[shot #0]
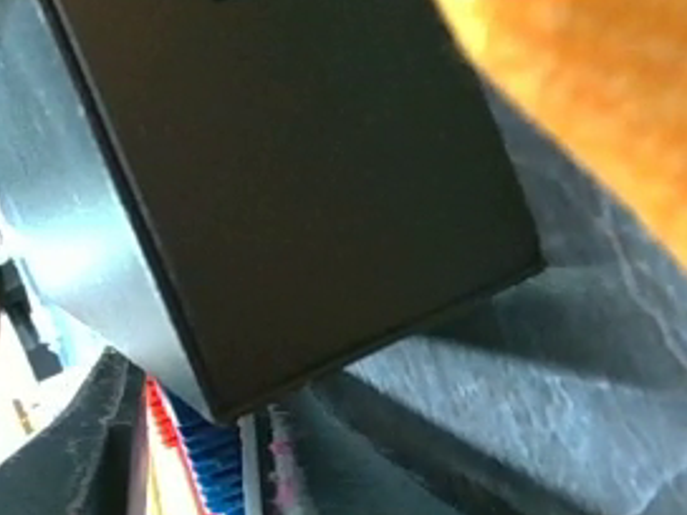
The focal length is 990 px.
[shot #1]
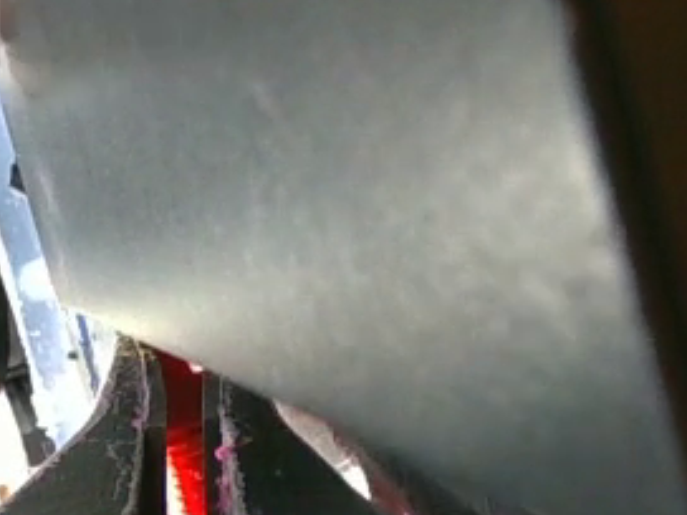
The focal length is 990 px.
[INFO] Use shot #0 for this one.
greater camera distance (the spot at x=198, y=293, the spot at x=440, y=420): The spot at x=440, y=420.
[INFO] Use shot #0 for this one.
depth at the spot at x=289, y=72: 6.2cm.
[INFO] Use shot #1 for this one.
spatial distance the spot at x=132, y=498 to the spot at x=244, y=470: 1.2cm.
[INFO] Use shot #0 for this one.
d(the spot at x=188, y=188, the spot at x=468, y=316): 3.2cm.
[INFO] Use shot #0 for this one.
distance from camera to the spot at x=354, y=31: 6.4cm.
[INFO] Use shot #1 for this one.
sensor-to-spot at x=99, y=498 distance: 8.5cm.
